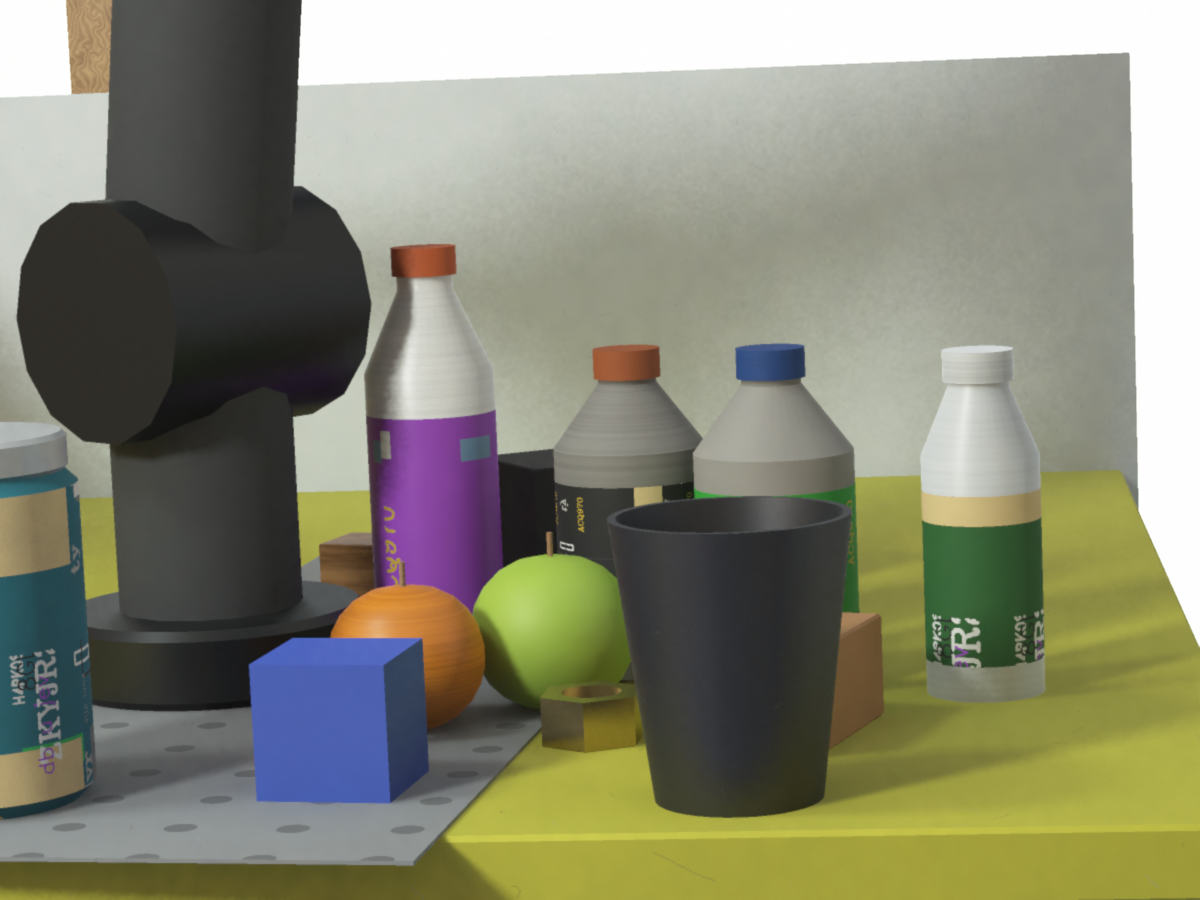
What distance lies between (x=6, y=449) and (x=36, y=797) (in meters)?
0.132

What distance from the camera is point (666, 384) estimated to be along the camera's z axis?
6.717 ft

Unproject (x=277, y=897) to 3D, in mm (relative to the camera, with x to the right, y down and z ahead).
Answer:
(-118, 163, 1183)

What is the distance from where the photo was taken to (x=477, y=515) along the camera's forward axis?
1.487 m

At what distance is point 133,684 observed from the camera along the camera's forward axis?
1.406m

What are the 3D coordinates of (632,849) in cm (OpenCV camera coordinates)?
(1.2, 14.4, 116.8)

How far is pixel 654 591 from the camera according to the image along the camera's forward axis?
3.854 ft

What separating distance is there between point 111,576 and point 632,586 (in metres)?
0.659

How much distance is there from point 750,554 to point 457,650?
20.4 centimetres

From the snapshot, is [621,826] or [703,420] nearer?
[621,826]

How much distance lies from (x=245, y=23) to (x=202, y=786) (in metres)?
0.337

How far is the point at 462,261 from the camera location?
6.724 ft

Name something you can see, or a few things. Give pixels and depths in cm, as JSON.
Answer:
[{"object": "cup", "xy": [734, 646], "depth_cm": 116.8}, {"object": "bottle", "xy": [982, 536], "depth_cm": 135.4}]

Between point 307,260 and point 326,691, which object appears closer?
point 326,691

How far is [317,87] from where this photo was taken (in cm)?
204.3

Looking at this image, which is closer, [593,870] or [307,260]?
[593,870]

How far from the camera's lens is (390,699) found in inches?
48.19

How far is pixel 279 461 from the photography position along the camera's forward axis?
1440mm
